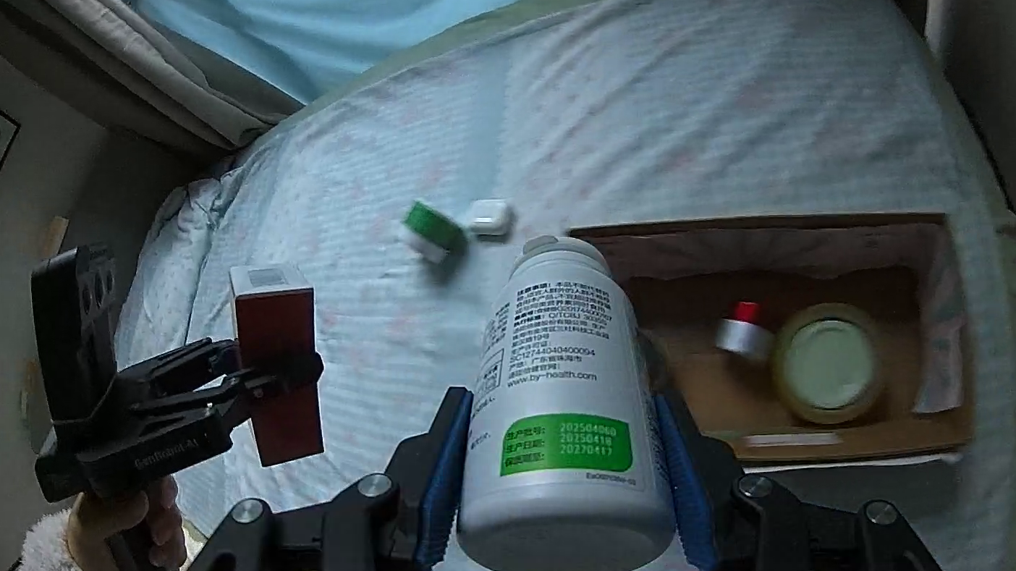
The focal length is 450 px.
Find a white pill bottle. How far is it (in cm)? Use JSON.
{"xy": [561, 409], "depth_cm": 9.3}
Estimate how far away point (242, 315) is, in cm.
18.1
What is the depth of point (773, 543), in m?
0.06
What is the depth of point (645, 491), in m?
0.08
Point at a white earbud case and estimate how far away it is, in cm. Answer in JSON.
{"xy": [488, 218], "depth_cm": 47.6}
